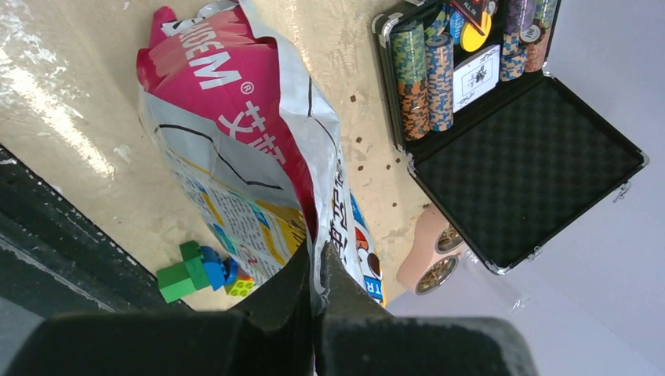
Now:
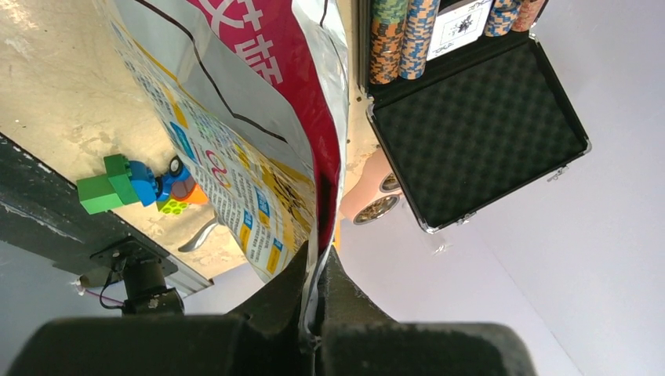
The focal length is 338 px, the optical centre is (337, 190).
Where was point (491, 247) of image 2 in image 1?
[575, 298]
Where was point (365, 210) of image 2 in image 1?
[424, 277]
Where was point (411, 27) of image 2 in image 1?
[432, 84]
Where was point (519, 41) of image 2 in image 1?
[536, 80]
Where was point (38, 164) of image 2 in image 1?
[127, 258]
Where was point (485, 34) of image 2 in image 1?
[502, 80]
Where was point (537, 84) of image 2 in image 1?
[567, 113]
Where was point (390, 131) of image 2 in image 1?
[434, 182]
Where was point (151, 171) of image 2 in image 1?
[219, 254]
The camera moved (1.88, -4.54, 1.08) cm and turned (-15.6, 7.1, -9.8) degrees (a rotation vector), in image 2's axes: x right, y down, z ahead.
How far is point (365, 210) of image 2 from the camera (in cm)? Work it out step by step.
Same point in image 1: (424, 277)
Lens distortion: small
Corrected for the turn = (424, 277) rotated by (15.6, -7.1, 9.8) degrees = (371, 192)
Disparity in y = 192 − 210 = -18 px
Pixels from centre = 192 − 190 = 2 px
Depth = (focal length × move down − pixels from centre × move ahead) / disparity = (338 × (-4.54) − 2 × 1.08) / (-18) = (-1534.52 − 2.16) / (-18) = -1536.68 / (-18) = 85.4 cm
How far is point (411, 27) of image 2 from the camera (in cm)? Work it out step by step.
Same point in image 1: (432, 84)
Lens distortion: small
Corrected for the turn = (432, 84) rotated by (15.6, -7.1, 9.8) degrees = (423, -7)
Disparity in y = -7 − 27 = -34 px
Pixels from centre = -7 − 190 = -197 px
Depth = (focal length × move down − pixels from centre × move ahead) / disparity = (338 × (-4.54) − (-197) × 1.08) / (-34) = (-1534.52 − (-212.76)) / (-34) = -1321.76 / (-34) = 38.9 cm
